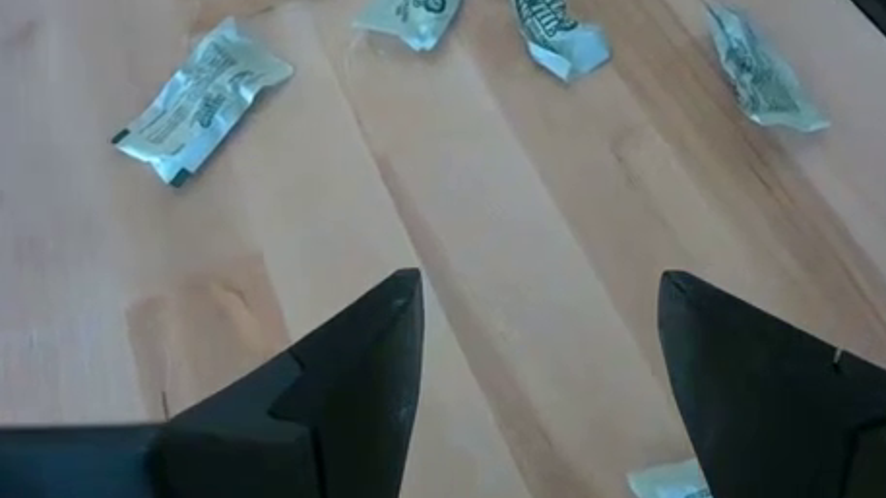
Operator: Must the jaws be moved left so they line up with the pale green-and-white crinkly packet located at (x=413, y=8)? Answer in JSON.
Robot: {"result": true}
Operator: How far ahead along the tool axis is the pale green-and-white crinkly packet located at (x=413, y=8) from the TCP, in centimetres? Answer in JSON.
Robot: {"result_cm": 14.1}
